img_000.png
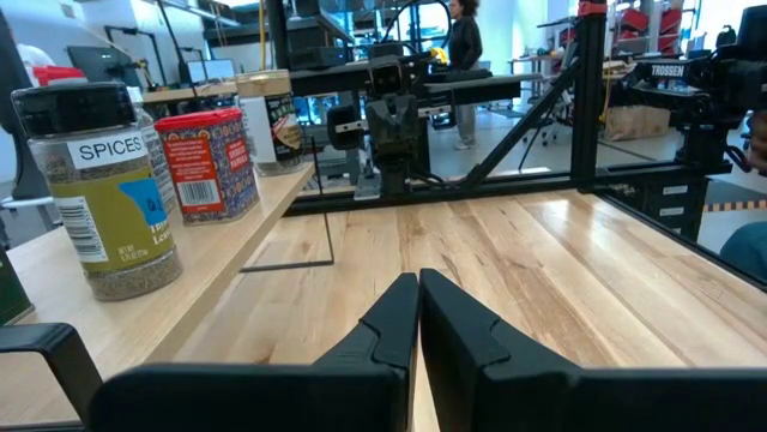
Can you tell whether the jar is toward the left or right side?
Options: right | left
left
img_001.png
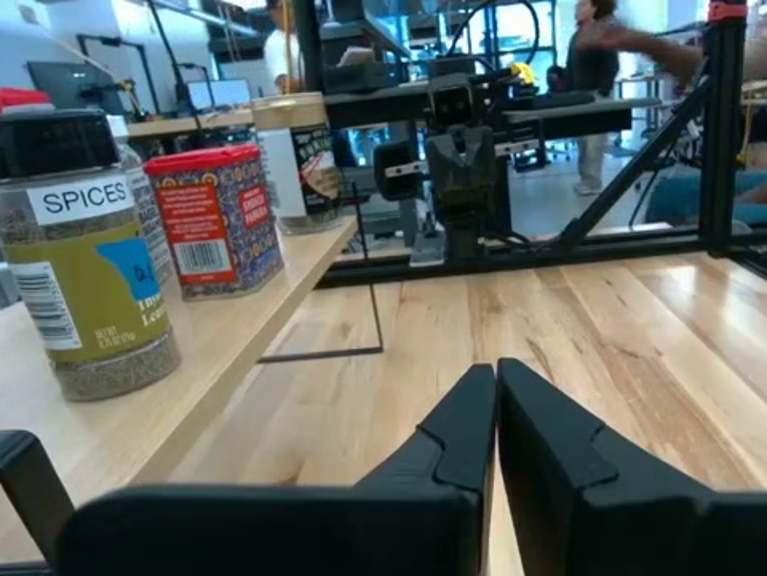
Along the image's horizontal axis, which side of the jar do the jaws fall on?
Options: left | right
right
